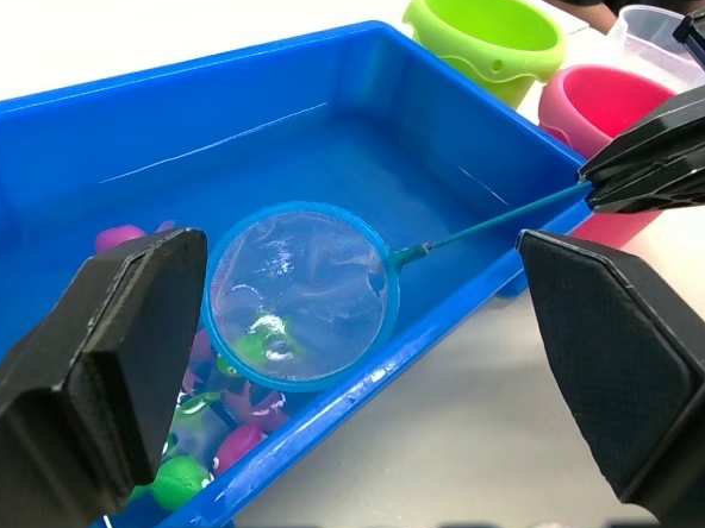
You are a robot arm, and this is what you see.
Depth-wise, the spot at pixel (642,398) or the spot at pixel (473,187): which comes first?

Of the spot at pixel (642,398) and the spot at pixel (473,187), nearest the camera position is the spot at pixel (642,398).

I need to know: is the spot at pixel (19,212) over 28 cm from the camera?

no

Give me the depth of the spot at pixel (648,168).

Relative to the camera, the spot at pixel (648,168) sits at a depth of 16 cm.

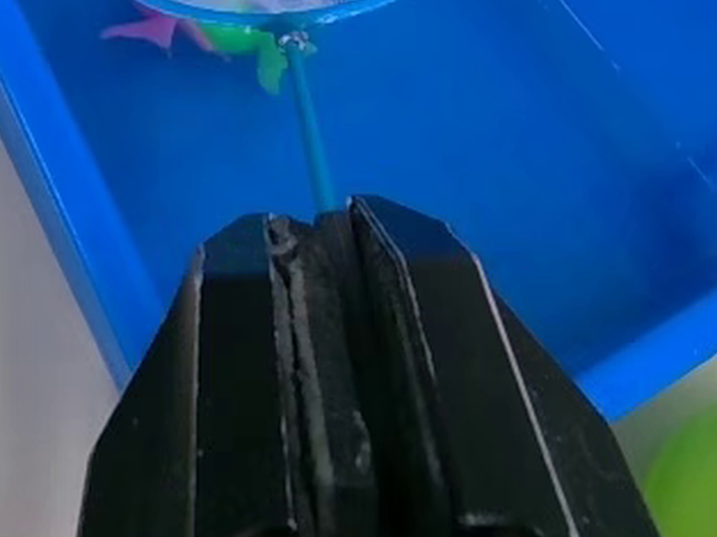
Depth-wise, the spot at pixel (645,284) or the spot at pixel (416,307): which comes first?

Of the spot at pixel (645,284) and the spot at pixel (416,307), nearest the camera position is the spot at pixel (416,307).

I need to know: is the spot at pixel (617,174) over 49 cm from the camera?

no

Give me the depth of the spot at pixel (377,323).

Relative to the camera, the spot at pixel (377,323) sits at a depth of 7 cm.

